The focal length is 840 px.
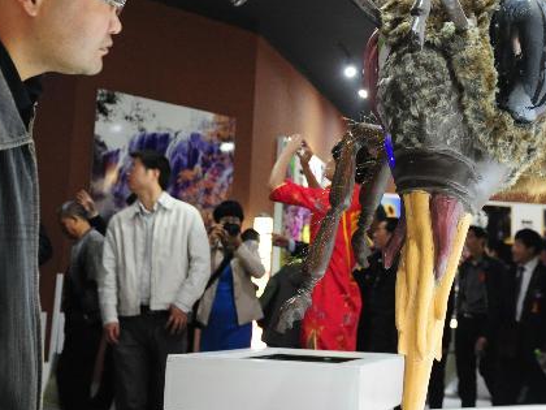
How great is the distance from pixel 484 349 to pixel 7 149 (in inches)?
222

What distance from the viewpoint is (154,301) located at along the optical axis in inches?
171

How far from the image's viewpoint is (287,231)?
34.0 ft

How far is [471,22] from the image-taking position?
120 centimetres

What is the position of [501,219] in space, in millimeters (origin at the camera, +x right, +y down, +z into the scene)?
(2797, 173, 10212)

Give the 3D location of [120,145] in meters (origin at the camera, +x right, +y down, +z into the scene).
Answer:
(-1.55, -0.61, 8.56)

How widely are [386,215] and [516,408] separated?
1.78 m

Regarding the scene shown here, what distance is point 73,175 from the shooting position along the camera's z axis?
8234 mm

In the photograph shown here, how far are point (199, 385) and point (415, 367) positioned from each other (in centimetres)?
91

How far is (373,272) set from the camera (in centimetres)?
446

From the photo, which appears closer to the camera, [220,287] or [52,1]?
[52,1]

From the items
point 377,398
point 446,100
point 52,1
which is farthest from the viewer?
point 377,398

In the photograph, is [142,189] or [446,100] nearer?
[446,100]

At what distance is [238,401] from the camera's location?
6.33 feet

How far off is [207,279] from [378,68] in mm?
3438

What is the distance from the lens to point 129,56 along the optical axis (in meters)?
8.72

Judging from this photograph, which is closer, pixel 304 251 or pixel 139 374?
pixel 304 251

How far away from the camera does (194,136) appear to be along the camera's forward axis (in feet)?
30.2

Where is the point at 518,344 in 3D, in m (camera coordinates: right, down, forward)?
(1.78, 1.01, 6.08)

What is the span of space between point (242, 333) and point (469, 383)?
2467mm

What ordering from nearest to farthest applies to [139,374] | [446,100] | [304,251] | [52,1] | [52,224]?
[446,100] → [52,1] → [304,251] → [139,374] → [52,224]

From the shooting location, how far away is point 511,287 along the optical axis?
627cm

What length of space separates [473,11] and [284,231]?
9053 millimetres
